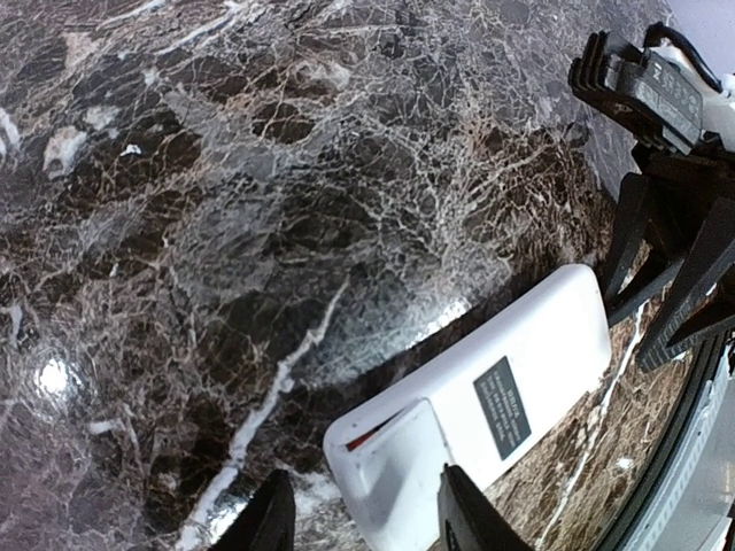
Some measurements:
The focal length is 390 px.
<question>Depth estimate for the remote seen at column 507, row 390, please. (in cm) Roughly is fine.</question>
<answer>13 cm</answer>
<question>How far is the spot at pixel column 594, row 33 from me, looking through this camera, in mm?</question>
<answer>104 mm</answer>
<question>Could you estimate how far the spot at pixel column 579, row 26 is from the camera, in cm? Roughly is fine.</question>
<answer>19 cm</answer>
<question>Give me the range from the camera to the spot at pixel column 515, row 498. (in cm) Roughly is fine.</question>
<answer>15 cm</answer>
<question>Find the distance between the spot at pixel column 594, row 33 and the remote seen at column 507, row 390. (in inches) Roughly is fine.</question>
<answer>5 in</answer>
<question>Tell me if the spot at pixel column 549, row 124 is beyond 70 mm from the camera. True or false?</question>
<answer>True</answer>
